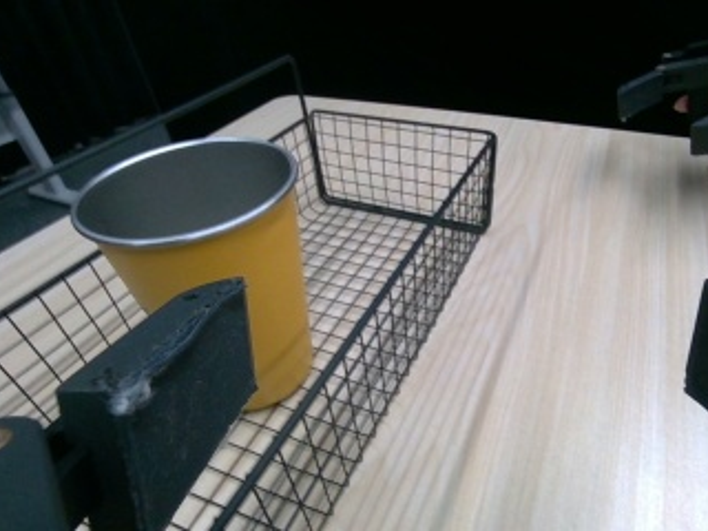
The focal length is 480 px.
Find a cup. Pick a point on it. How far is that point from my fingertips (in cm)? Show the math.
Where the fingertips would meet: at (470, 293), depth ≈ 11.2 cm
Cup: at (217, 253), depth ≈ 16.8 cm
Forward = object depth - fingertip depth = 16.8 - 11.2 = 5.6 cm
Right of the fingertips ≈ -8.3 cm
Down from the fingertips ≈ -1.1 cm
Straight-line distance = √(forward² + right² + down²) = √(5.6² + (-8.3)² + (-1.1)²) = 10.1 cm
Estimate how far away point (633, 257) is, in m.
0.332
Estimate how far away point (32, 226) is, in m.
1.615
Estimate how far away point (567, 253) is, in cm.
33.7
